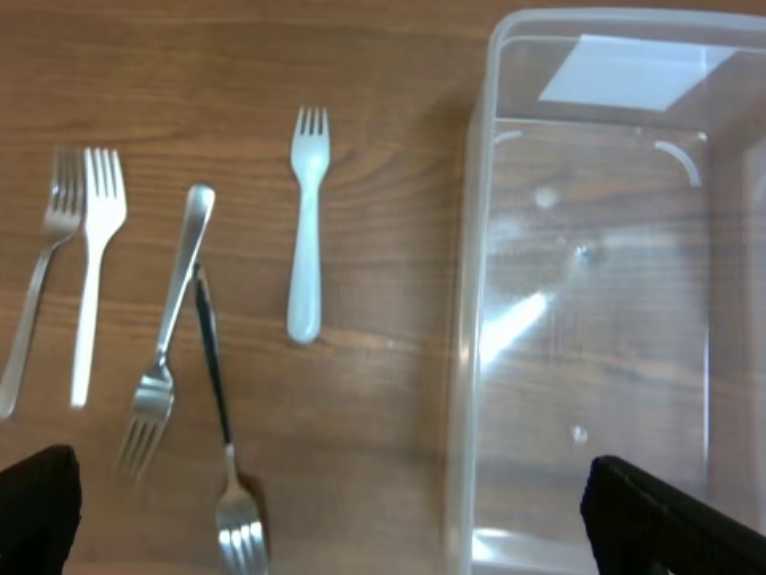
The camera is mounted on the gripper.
The metal fork seen at column 153, row 393 sits, compared with the container seen at column 647, row 350, to the left in the photo.
The container seen at column 647, row 350 is placed, relative to the white plastic fork seen at column 310, row 142, to the right in this shot.
Vertical direction of the container seen at column 647, row 350 from the white plastic fork seen at column 310, row 142 in the frame: down
